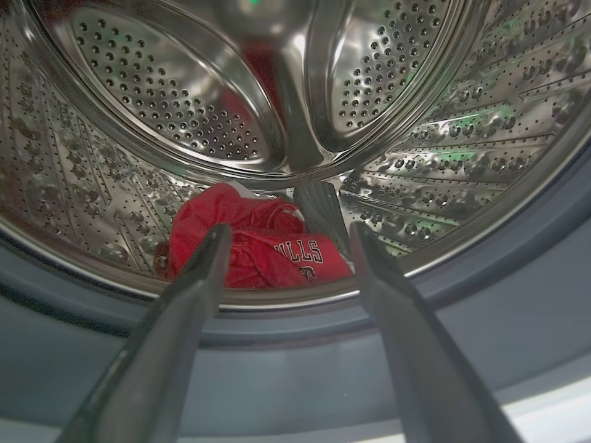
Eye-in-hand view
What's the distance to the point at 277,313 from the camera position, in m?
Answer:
Around 0.220 m.
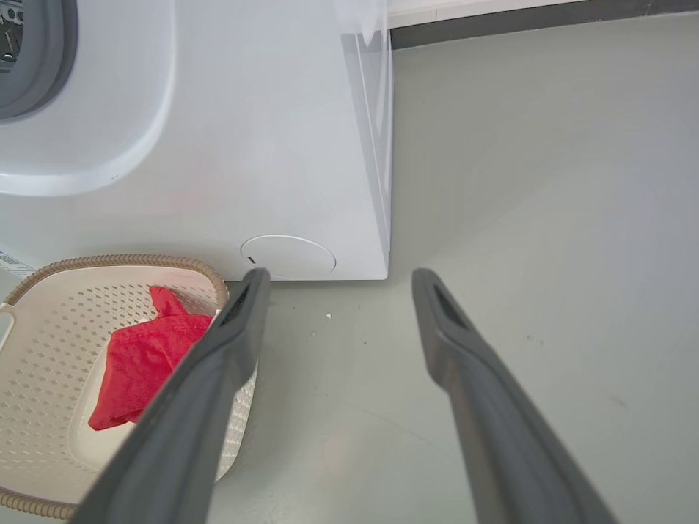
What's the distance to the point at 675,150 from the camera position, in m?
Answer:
Around 0.518 m.
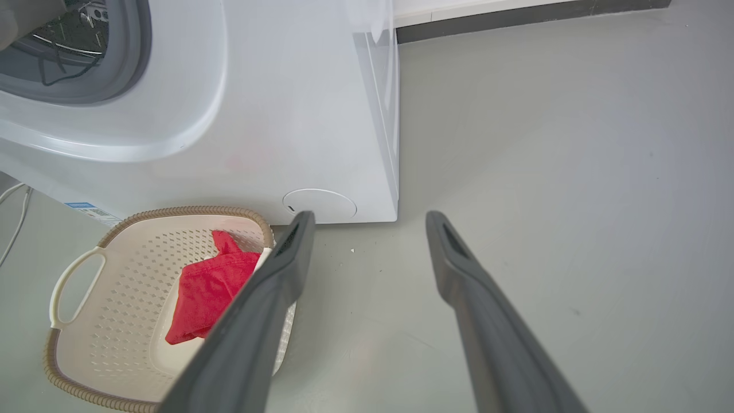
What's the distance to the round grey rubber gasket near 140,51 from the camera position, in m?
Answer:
Around 0.250 m.
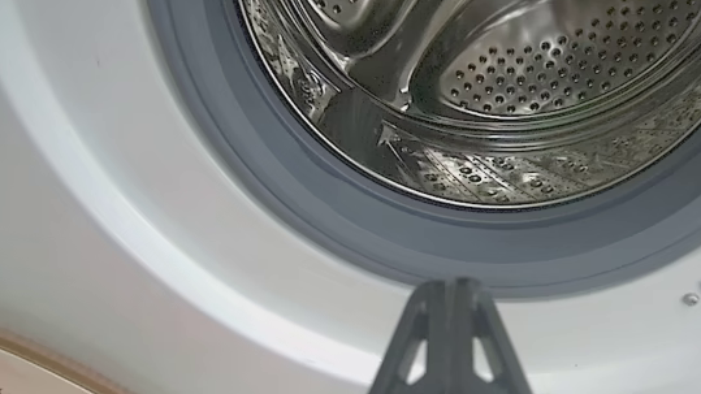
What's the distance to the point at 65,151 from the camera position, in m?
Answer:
Around 0.391 m.
